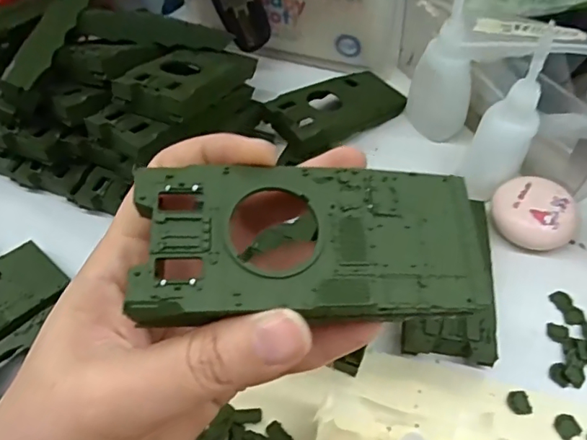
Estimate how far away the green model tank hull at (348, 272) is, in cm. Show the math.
Edges: (130, 274), (483, 265)
Physical size ≈ 10.5 cm
Size in the image = sqrt((483 - 130)^2 + (274 - 265)^2) = 353 px
Focal length ≈ 500 px
Depth = focal length * physical size / size in the image = 500 * 10.5 / 353 = 14.9 cm
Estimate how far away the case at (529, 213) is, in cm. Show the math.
Edges: (491, 213), (578, 213)
Physical size ≈ 5.2 cm
Size in the image = 578 - 491 = 87 px
Depth = focal length * physical size / size in the image = 500 * 5.2 / 87 = 29.9 cm
